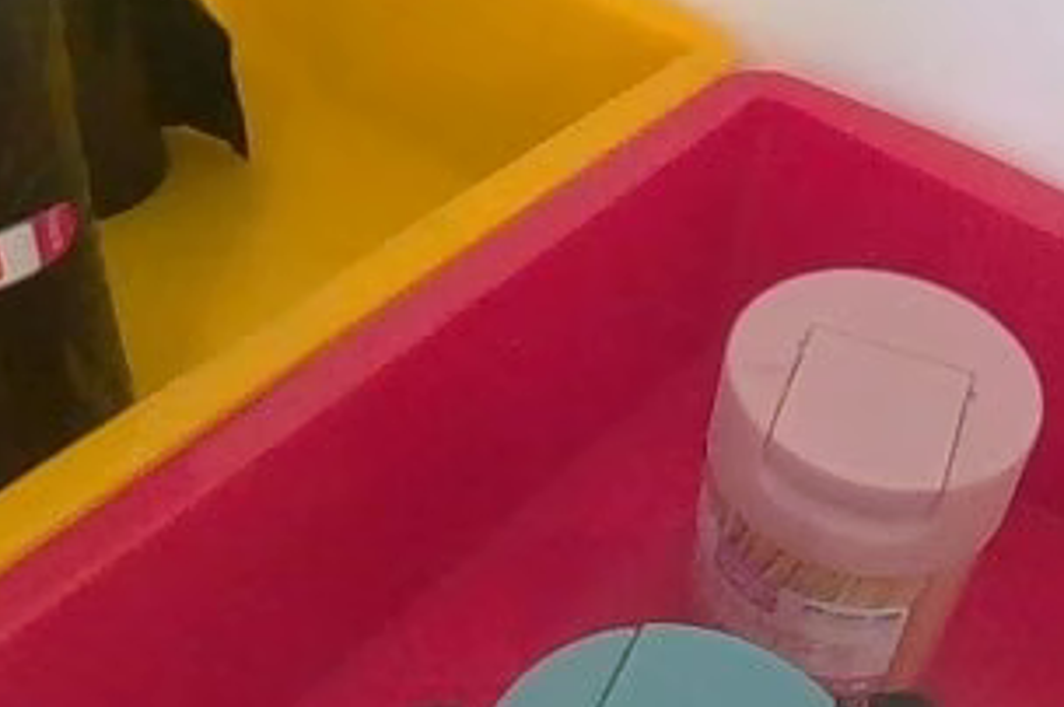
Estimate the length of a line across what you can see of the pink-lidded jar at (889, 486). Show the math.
Physical size ≈ 4.8 cm
Endpoints: (714, 399), (993, 538)
Apparent size = √((993 − 714)² + (538 − 399)²) = 312 px
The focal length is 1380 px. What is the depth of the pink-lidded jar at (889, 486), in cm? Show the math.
Depth = focal length × physical size / apparent size = 1380 × 4.8 / 312 = 21.2 cm
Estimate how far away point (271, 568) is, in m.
0.225
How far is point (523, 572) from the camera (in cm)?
28.3
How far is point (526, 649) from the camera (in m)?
0.271
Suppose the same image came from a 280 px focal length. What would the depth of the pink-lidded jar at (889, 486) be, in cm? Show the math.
Depth = focal length × physical size / apparent size = 280 × 4.8 / 312 = 4.3 cm
